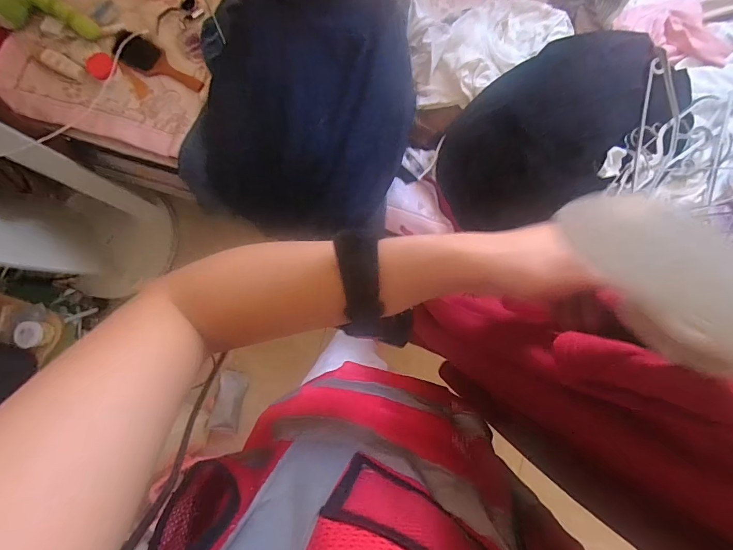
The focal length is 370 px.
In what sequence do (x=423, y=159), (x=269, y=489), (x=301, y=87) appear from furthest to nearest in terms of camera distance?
(x=423, y=159)
(x=301, y=87)
(x=269, y=489)

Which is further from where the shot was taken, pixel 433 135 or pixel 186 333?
pixel 433 135

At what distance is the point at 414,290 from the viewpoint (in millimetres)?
257

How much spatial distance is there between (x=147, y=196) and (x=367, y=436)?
121.5cm

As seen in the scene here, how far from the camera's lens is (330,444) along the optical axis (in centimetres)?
27.6

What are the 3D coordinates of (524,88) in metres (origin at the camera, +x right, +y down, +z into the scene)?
(0.349, -0.413, 0.826)

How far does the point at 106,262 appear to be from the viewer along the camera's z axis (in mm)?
1268

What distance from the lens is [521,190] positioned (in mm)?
829

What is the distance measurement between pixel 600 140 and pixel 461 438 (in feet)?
2.413

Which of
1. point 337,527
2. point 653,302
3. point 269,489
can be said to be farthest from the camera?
point 269,489

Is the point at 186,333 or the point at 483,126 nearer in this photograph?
the point at 186,333

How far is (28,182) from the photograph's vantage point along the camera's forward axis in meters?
0.921

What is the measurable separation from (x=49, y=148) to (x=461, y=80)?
0.965 metres

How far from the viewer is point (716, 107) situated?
34.46 inches

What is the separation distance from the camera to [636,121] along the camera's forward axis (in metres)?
0.852

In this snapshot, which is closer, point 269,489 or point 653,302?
point 653,302

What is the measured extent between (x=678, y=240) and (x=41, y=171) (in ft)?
3.860

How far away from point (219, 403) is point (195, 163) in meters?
0.774

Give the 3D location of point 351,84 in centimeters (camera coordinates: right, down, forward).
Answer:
(-3.3, -42.2, 82.9)

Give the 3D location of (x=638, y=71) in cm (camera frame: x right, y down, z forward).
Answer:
(62.6, -46.9, 86.1)

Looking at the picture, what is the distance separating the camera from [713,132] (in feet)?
2.871

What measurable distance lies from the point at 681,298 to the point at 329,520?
0.182 meters

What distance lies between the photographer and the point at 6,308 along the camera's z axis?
1052mm
